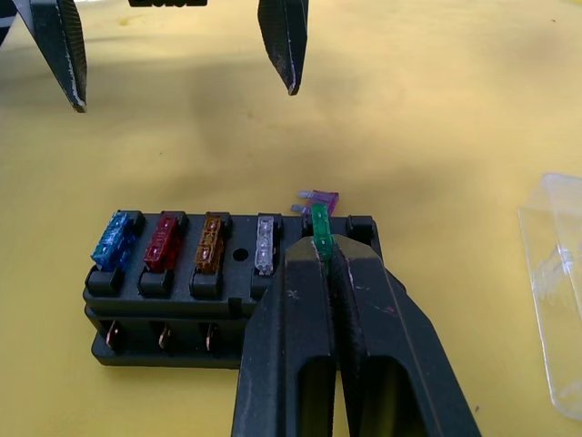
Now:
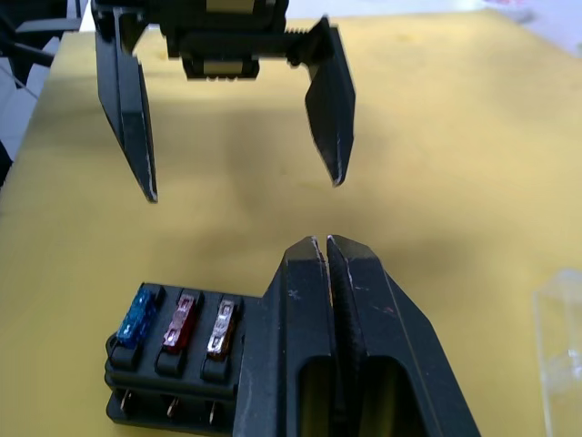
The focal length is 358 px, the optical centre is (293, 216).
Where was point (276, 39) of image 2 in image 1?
out of view
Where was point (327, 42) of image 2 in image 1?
out of view
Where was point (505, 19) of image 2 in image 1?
out of view
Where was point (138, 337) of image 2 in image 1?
moved
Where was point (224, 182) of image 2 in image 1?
[189, 130]
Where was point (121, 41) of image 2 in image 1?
out of view
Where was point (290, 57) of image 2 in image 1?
out of view
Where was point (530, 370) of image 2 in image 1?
[519, 280]
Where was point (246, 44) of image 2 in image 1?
out of view
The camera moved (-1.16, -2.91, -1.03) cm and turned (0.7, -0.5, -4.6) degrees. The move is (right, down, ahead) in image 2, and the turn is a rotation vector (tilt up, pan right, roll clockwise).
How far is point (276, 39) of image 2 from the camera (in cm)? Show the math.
In image 1: out of view, so can't triangulate
Depth ≈ 16.1 cm
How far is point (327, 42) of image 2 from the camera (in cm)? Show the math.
In image 1: out of view, so can't triangulate
Depth ≈ 15.7 cm
